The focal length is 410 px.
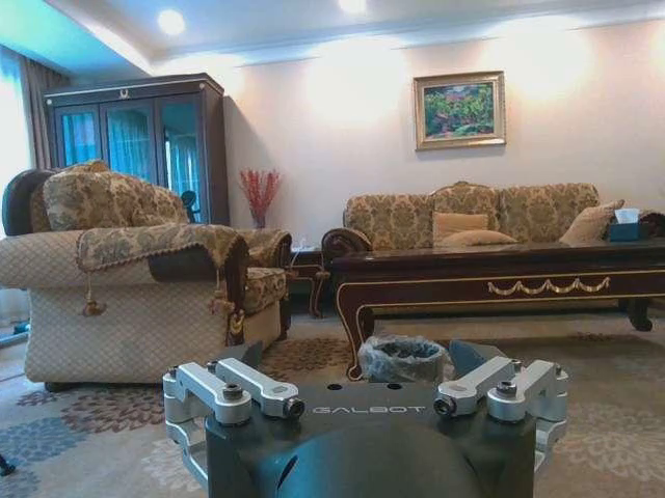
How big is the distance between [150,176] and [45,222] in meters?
2.062

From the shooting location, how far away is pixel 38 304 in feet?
5.621

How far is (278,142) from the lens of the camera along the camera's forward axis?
12.748ft

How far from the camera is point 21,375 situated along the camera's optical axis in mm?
1986

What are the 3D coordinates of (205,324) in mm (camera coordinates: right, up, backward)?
(-518, -269, -1616)

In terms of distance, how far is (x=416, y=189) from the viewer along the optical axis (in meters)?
3.747

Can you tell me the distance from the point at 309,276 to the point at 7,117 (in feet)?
9.848

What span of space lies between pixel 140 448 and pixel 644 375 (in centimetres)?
182.3

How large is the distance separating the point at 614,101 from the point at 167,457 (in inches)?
165.10

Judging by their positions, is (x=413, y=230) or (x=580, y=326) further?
(x=413, y=230)

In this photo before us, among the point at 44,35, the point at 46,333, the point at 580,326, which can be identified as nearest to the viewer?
the point at 46,333

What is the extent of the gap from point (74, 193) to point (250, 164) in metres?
2.350

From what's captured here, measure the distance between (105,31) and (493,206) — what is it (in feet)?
11.617

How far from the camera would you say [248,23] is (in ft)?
11.789

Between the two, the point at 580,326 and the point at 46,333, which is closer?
the point at 46,333

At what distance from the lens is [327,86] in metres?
3.818

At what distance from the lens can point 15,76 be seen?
141.05 inches

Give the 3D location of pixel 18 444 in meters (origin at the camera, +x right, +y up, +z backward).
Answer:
(-0.994, -0.588, -1.269)

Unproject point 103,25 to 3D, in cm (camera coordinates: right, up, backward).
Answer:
(-192.1, 190.8, -333.2)

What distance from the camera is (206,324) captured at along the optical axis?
5.302ft

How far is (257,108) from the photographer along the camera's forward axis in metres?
3.903

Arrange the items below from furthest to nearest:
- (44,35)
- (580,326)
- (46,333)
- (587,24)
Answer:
(587,24)
(44,35)
(580,326)
(46,333)
